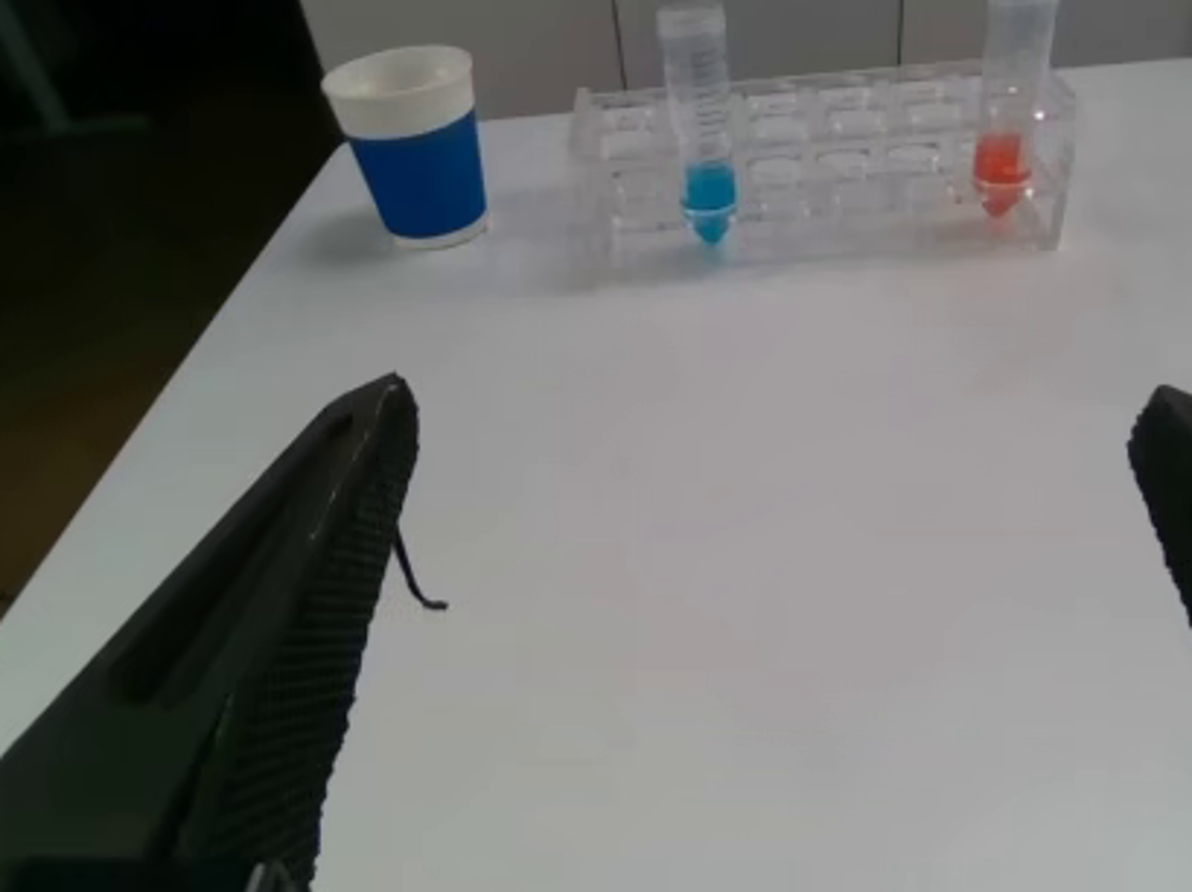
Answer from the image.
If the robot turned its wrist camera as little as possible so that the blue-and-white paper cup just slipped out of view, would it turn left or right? right
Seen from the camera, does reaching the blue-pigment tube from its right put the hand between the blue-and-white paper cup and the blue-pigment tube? no
